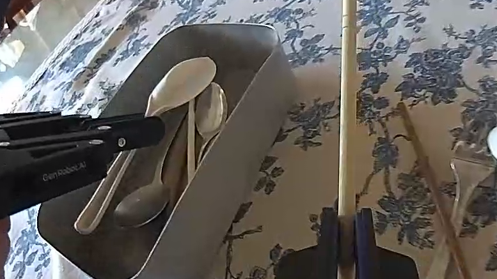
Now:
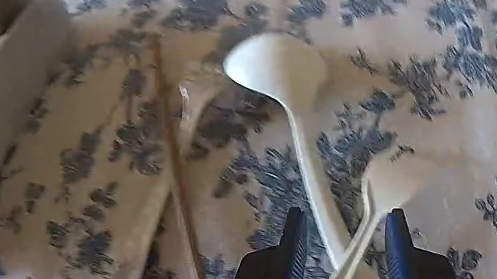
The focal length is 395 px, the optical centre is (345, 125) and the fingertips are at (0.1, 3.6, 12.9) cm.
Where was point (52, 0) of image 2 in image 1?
[279, 54]
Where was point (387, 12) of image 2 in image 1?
out of view
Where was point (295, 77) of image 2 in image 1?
out of view
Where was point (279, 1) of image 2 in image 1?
out of view
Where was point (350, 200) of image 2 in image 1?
out of view
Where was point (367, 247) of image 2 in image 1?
out of view
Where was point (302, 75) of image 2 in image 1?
out of view
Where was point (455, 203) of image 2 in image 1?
out of view
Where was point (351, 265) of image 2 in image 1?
out of view
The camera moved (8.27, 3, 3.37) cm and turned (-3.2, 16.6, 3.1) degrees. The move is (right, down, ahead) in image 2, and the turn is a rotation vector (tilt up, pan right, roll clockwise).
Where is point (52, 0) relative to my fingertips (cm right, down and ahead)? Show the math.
Same point in image 1: (279, 54)
Lens distortion: too large to triangulate
Estimated depth ≈ 20.9 cm
Right of the camera ≈ -20.5 cm
Down from the camera ≈ -8.7 cm
Offset = (right, down, depth) - fingertips = (-20.5, -8.7, 20.9) - (0.1, 3.6, 12.9) = (-20.6, -12.3, 8.0) cm
Between the fingers? no
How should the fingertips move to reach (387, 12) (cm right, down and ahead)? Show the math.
Same point in image 1: out of view, so can't triangulate
Estimated depth ≈ 25.6 cm
Right of the camera ≈ 2.8 cm
Down from the camera ≈ -7.6 cm
Offset = (right, down, depth) - fingertips = (2.8, -7.6, 25.6) - (0.1, 3.6, 12.9) = (2.7, -11.2, 12.7) cm
Between the fingers? no
